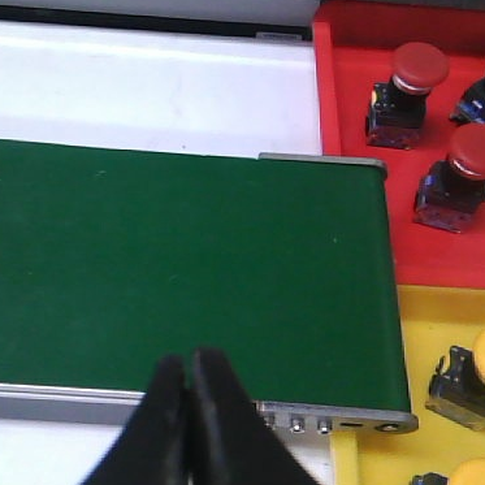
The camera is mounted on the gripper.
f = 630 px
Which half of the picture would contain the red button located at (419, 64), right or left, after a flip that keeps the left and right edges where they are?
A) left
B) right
B)

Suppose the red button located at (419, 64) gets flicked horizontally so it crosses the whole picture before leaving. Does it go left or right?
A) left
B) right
A)

